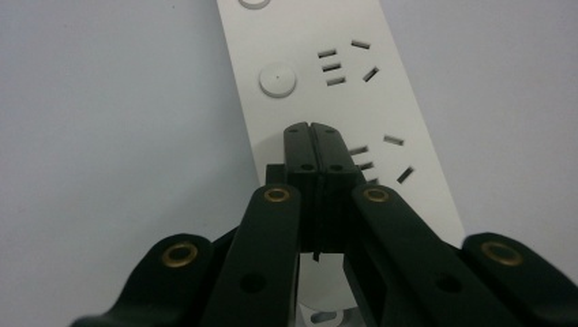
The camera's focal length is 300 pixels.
How far off is point (15, 250) from whoever took this picture?
Roughly 0.139 metres.
Please verify whether the lens is less than 0.1 metres from point (151, 185).
Nope.
Find the distance between point (348, 192) and the camera.
Roughly 0.081 metres.
What distance is point (45, 79) from the camera at?
Roughly 0.160 metres.
Along the viewing direction, how far away is point (147, 102)?
Roughly 0.154 metres.
Estimate the distance from the camera to point (14, 230).
Roughly 0.141 metres.
Estimate how far from the lens point (236, 164) is.
Roughly 0.145 metres.
